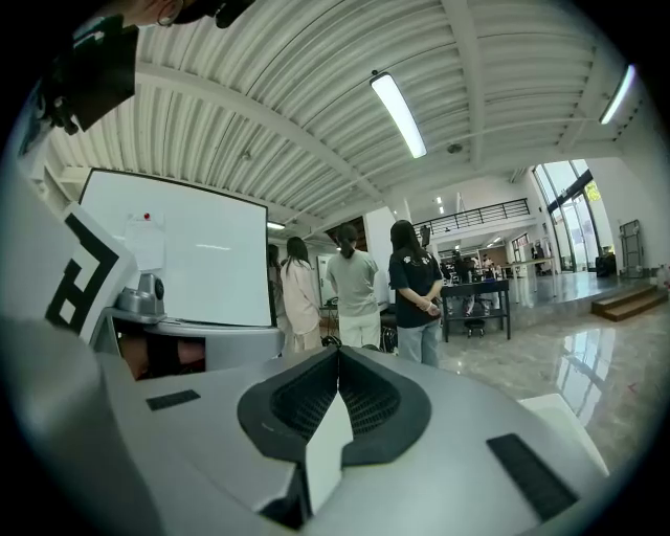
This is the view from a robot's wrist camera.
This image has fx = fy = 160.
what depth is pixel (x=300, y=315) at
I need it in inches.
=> ~50.5 in
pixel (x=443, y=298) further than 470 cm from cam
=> no
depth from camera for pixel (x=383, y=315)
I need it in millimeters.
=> ~3139 mm
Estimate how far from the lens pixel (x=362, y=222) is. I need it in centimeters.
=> ~378.4 cm
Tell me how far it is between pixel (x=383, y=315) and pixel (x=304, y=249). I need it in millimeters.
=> ~2432 mm
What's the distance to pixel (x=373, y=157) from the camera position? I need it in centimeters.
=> ~202.1 cm
